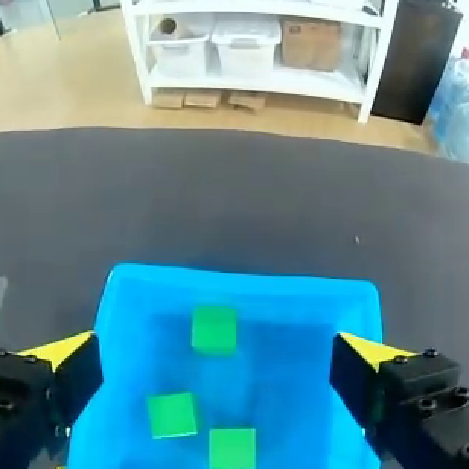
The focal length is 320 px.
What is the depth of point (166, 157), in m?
0.35
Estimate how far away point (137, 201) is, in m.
0.32
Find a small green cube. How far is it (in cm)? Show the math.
Pixel: (215, 323)
Endpoints: (192, 330), (235, 330)
Apparent size = 235 − 192 = 43 px
Real size ≈ 2.9 cm
Distance from the camera = focal length × real size ÷ apparent size = 320 × 2.9 ÷ 43 = 21.6 cm
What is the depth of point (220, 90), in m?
1.50
